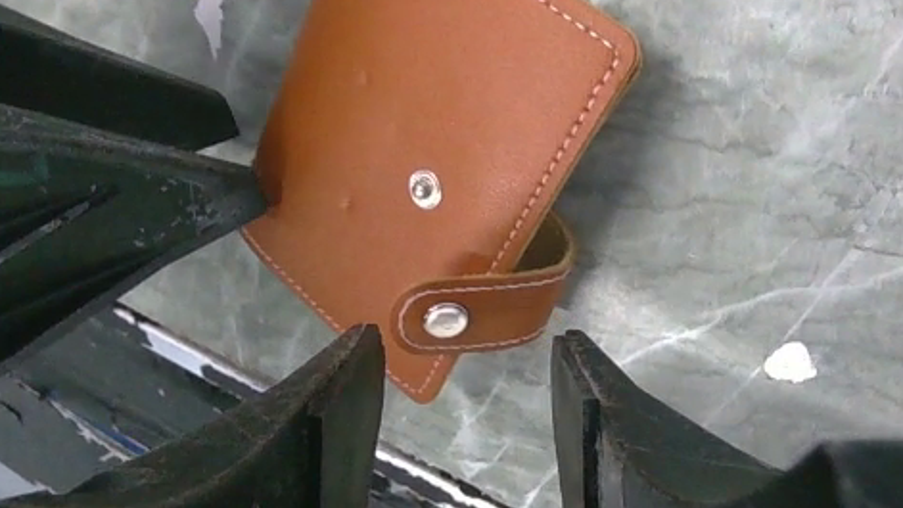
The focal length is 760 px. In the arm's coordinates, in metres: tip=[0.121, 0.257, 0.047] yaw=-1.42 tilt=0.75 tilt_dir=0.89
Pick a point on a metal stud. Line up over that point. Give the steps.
Metal stud: pixel (445, 321)
Going straight down, the gripper lands at: (505, 316)
Offset right in the picture ≈ -0.010 m
Offset up in the picture ≈ 0.000 m
Picture right, in the arm's axes = (cos(yaw), sin(yaw)) = (cos(-1.42), sin(-1.42)) = (0.150, -0.989)
Picture up, in the arm's axes = (-sin(yaw), cos(yaw)) = (0.989, 0.150)
Move = offset right × picture right + offset up × picture up = -0.010 × (0.150, -0.989) + 0.000 × (0.989, 0.150) = (-0.002, 0.010) m
New position = tip + move = (0.121, 0.257) + (-0.002, 0.010) = (0.119, 0.267) m
Distance to move = √((-0.002)² + 0.010²) = 0.010 m
Lined up to begin with (within 0.02 m)? 0.010 < 0.02, so yes
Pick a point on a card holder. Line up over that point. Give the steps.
Card holder: pixel (453, 81)
Going straight down, the gripper lands at: (505, 316)
Offset right in the picture ≈ -0.016 m
Offset up in the picture ≈ 0.047 m
Picture right, in the arm's axes = (cos(yaw), sin(yaw)) = (cos(-1.42), sin(-1.42)) = (0.150, -0.989)
Picture up, in the arm's axes = (-sin(yaw), cos(yaw)) = (0.989, 0.150)
Move = offset right × picture right + offset up × picture up = -0.016 × (0.150, -0.989) + 0.047 × (0.989, 0.150) = (0.044, 0.023) m
New position = tip + move = (0.121, 0.257) + (0.044, 0.023) = (0.165, 0.280) m
Distance to move = √(0.044² + 0.023²) = 0.050 m
Lined up to begin with (within 0.02 m)? 0.050 ≥ 0.02, so no
